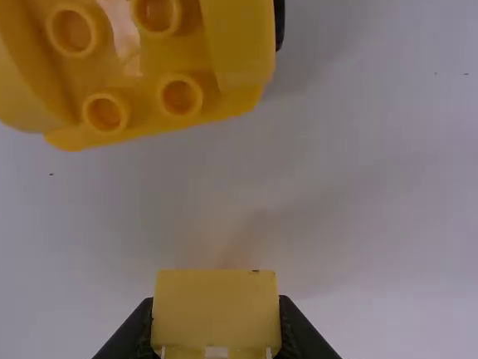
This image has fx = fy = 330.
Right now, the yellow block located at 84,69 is 0.072 m from the gripper tips.
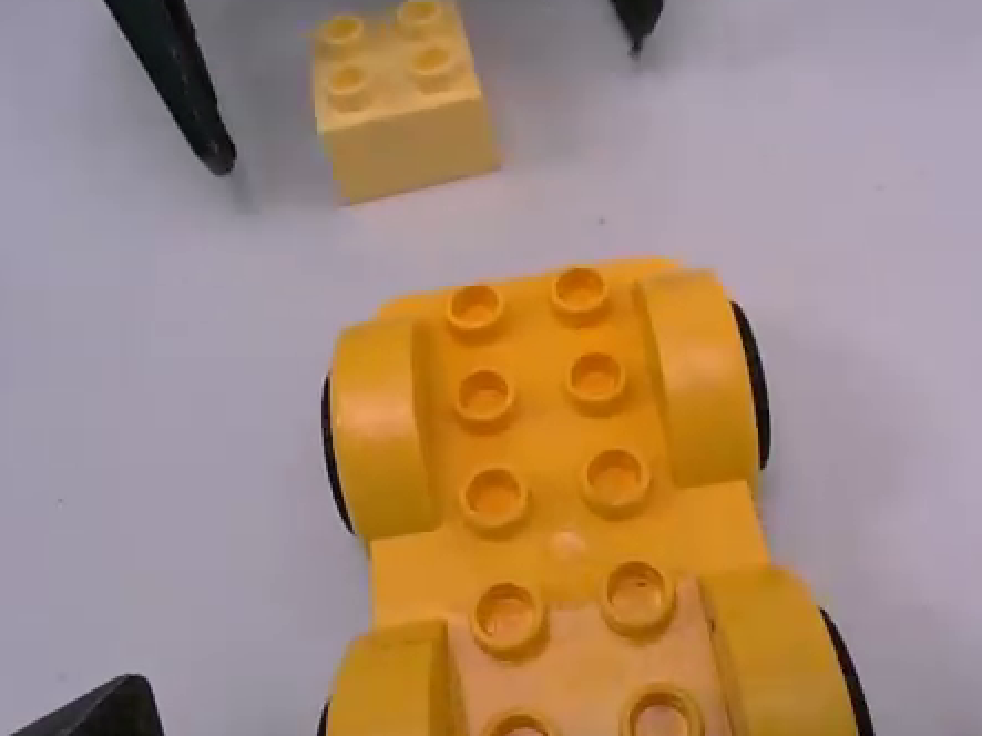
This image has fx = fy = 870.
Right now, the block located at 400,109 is 0.119 m from the gripper tips.
